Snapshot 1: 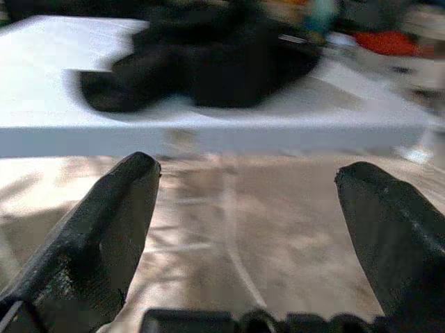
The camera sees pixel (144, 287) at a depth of 93.0 cm.
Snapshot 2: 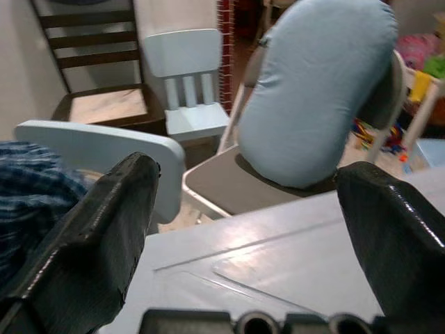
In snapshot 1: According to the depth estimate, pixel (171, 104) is 37.8 cm from the camera.
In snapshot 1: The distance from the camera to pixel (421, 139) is 41.9 cm.
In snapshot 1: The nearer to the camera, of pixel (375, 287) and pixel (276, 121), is pixel (375, 287).
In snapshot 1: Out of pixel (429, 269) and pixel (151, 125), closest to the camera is pixel (429, 269).
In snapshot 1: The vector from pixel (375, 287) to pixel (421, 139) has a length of 42.9 cm.
